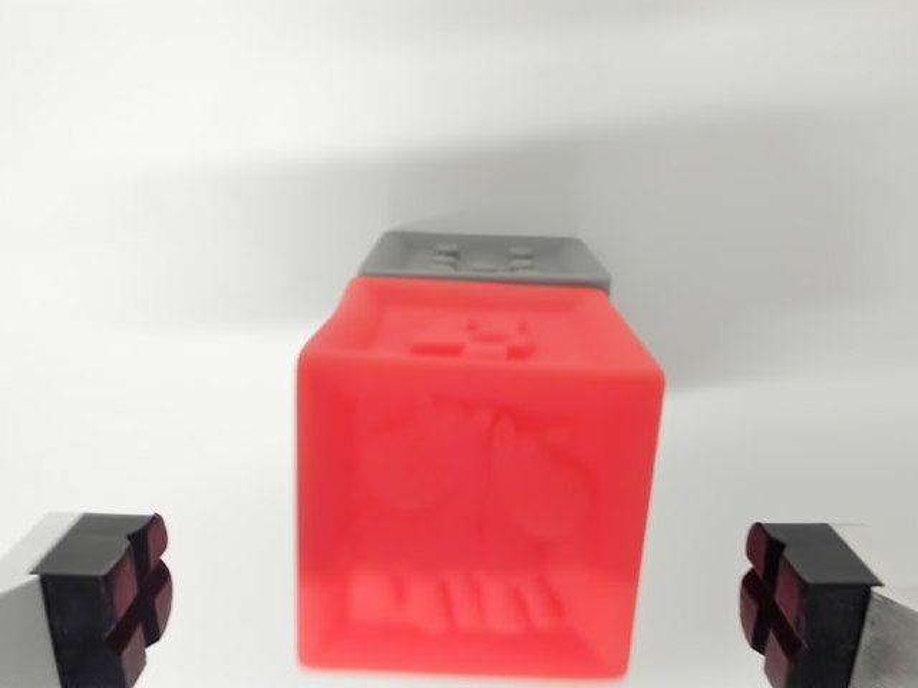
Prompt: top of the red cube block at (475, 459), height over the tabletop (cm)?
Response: The top of the red cube block at (475, 459) is 10.5 cm above the tabletop.

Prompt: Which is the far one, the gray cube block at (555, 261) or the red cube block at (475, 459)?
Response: Of the pair the gray cube block at (555, 261) and the red cube block at (475, 459), the one farther out is the gray cube block.

